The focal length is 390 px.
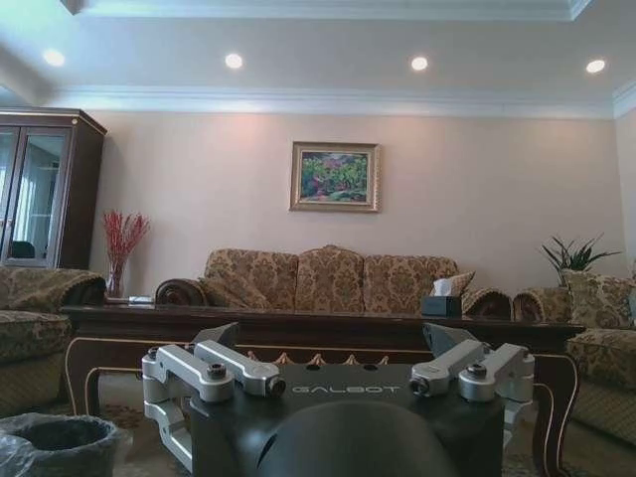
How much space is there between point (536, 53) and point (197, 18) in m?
2.56

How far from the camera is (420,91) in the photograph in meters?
3.55

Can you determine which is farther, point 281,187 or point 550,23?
point 281,187

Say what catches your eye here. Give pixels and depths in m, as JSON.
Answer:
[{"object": "trash bin", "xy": [55, 441], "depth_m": 0.865}, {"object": "table", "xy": [299, 329], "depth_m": 1.229}]

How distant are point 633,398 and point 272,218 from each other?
8.716ft

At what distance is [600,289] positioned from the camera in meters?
1.98

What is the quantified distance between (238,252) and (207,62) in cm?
162.6

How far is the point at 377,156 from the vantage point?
137.30 inches

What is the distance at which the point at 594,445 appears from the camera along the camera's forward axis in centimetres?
156.2

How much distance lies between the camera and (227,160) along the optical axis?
139.40 inches

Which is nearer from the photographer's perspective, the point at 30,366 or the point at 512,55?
the point at 30,366

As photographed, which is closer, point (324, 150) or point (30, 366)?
point (30, 366)

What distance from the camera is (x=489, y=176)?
3.46 m

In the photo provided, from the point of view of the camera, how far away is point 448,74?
10.788 ft

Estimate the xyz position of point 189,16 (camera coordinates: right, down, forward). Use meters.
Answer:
(-0.868, -1.581, 2.694)

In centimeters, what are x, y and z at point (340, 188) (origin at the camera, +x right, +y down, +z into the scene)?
(24.1, -47.6, 346.7)

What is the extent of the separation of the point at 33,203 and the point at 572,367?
3.73 meters

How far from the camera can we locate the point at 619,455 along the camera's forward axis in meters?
1.47
